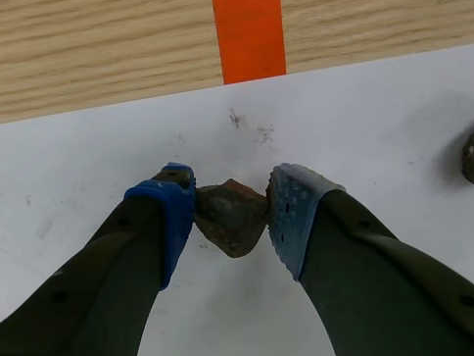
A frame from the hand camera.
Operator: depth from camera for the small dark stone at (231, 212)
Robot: 133mm
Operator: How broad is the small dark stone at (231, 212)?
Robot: 27mm
